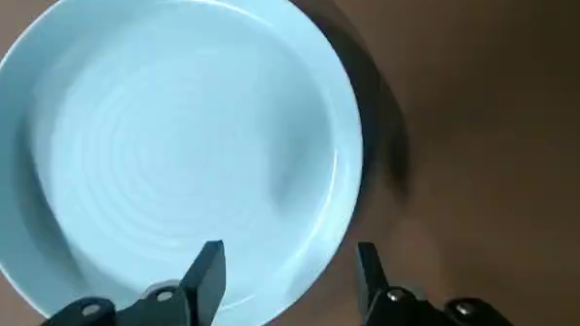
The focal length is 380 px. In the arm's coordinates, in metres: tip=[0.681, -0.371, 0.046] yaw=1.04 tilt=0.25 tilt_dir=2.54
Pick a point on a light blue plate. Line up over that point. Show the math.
Light blue plate: at (175, 143)
Spot straight below the gripper: (294, 242)
Offset right in the picture ~ -0.061 m
Offset up in the picture ~ 0.050 m
Picture right, in the arm's axes = (cos(yaw), sin(yaw)) = (cos(1.04), sin(1.04)) = (0.506, 0.862)
Picture up, in the arm's axes = (-sin(yaw), cos(yaw)) = (-0.862, 0.506)
Move = offset right * picture right + offset up * picture up = -0.061 * (0.506, 0.862) + 0.050 * (-0.862, 0.506) = (-0.074, -0.027) m
New position = tip + move = (0.681, -0.371) + (-0.074, -0.027) = (0.607, -0.398) m
Distance to move = sqrt((-0.074)**2 + (-0.027)**2) = 0.079 m
Lined up to begin with (within 0.02 m)? 0.079 >= 0.02, so no
